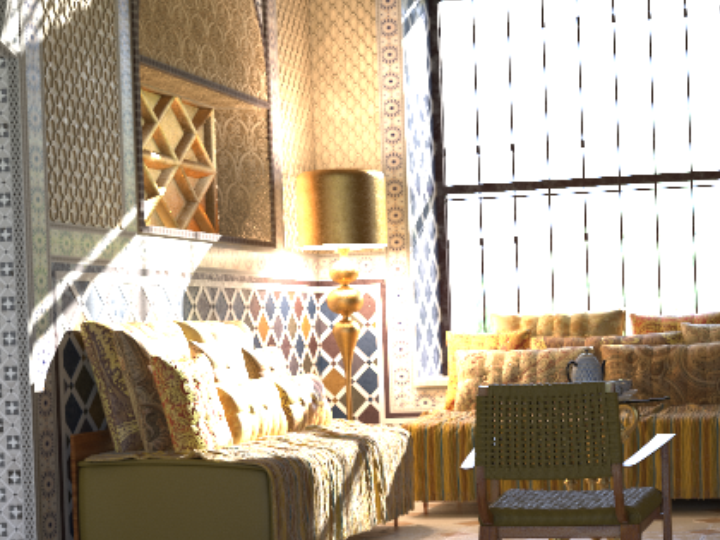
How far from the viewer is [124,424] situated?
369 inches

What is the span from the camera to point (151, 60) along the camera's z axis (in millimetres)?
10612

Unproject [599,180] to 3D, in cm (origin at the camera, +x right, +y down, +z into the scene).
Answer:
(220, -82, 1386)

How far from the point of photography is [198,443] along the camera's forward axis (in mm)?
9135

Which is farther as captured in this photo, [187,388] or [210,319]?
[210,319]

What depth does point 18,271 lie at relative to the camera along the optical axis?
8896 mm

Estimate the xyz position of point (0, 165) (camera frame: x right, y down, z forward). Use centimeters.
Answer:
(-203, -59, 897)

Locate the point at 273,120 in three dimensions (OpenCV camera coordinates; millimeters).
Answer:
(-703, -1231, 12789)

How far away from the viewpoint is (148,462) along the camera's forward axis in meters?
9.05

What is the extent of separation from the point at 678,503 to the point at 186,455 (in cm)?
466

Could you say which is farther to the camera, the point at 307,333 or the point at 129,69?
the point at 307,333

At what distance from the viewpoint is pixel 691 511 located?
37.2 ft

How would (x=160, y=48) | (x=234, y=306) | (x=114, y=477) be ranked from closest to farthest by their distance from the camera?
(x=114, y=477)
(x=160, y=48)
(x=234, y=306)

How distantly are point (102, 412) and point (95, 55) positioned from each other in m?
2.25

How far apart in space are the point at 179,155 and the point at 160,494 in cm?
342

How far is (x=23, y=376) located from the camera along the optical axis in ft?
29.1

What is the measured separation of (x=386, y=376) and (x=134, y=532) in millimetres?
4691

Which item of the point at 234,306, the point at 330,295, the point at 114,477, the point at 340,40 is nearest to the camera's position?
the point at 114,477

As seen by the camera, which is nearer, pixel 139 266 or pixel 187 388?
pixel 187 388

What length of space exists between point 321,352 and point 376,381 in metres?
0.57

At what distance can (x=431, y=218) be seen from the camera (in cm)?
1412

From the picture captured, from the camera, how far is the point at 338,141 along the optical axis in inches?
538

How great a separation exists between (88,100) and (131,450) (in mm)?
2210
